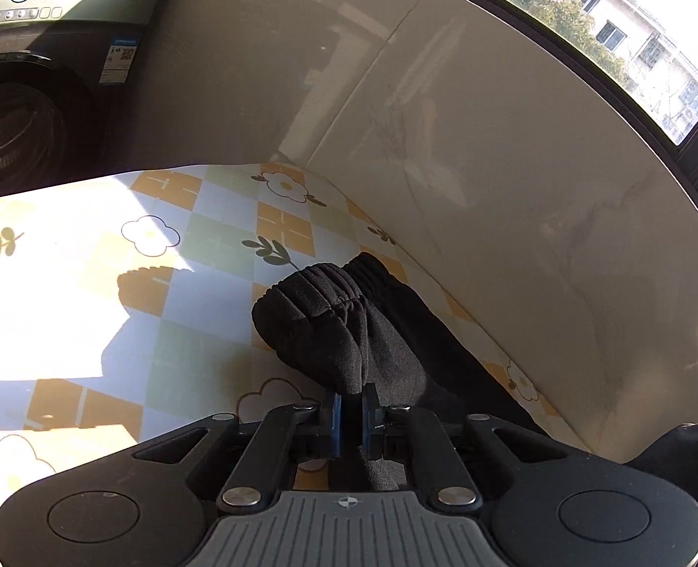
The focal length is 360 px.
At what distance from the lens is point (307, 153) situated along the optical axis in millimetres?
448

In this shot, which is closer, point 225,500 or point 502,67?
point 225,500

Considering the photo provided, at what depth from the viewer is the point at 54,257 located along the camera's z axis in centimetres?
16.2

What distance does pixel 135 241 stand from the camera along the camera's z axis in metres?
0.208

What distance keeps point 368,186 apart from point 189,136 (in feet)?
1.161

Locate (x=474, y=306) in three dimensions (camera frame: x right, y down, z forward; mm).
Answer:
(141, 26, 394)

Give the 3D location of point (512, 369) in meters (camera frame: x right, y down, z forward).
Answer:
(0.176, 0.092, 0.355)

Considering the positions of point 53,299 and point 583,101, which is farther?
point 583,101

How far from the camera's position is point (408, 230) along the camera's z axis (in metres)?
0.410

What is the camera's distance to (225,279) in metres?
0.230

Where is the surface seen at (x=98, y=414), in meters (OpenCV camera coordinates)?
(-0.113, 0.057, 0.127)

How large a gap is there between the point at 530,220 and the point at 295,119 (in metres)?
0.314

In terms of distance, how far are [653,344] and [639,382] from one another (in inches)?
1.98

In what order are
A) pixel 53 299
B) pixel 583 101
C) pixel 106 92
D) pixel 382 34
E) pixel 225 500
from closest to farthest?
pixel 225 500, pixel 53 299, pixel 583 101, pixel 382 34, pixel 106 92

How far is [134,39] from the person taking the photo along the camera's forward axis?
474 mm

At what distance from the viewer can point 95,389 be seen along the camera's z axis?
13.4 centimetres

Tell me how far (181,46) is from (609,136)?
2.175 ft

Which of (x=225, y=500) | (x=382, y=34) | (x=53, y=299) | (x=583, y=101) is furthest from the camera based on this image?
(x=382, y=34)

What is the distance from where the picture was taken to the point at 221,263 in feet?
0.784

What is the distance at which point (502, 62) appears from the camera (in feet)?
0.965

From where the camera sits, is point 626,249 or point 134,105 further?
point 134,105

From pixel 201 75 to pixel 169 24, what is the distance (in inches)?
7.13

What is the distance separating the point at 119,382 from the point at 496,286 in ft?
1.175
